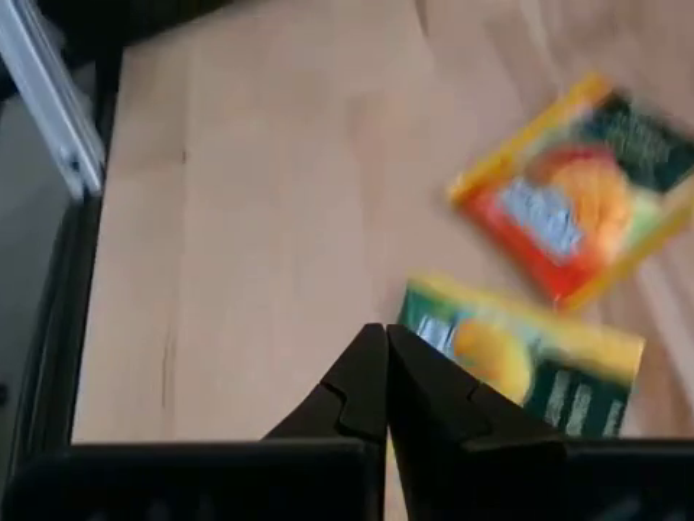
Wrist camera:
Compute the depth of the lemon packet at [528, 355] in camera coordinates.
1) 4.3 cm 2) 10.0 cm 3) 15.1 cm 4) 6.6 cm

3) 15.1 cm

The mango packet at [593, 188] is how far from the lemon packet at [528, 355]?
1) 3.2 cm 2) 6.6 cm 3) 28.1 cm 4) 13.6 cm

2) 6.6 cm

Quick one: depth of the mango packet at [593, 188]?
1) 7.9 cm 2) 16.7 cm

2) 16.7 cm

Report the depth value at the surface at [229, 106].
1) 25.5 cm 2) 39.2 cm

1) 25.5 cm

